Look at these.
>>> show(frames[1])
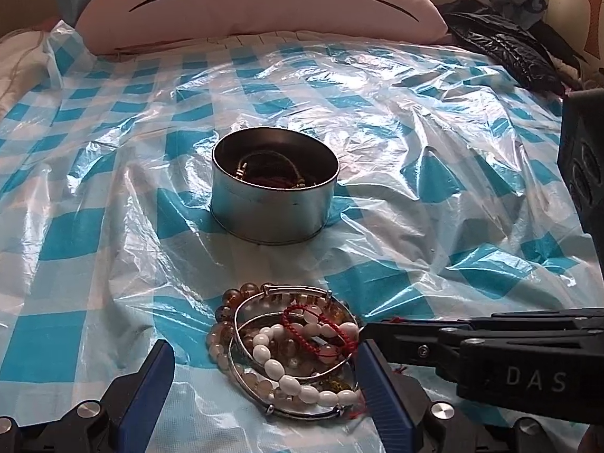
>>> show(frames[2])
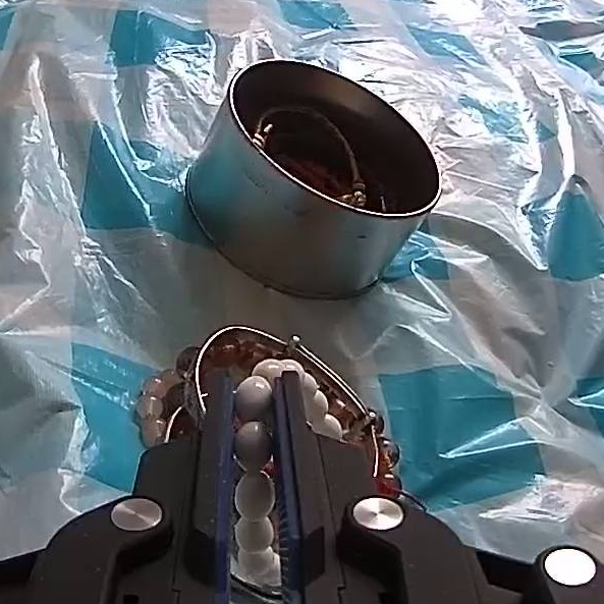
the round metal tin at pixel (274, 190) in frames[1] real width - 8.8 cm.
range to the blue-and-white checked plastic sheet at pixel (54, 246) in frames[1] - 23.2 cm.
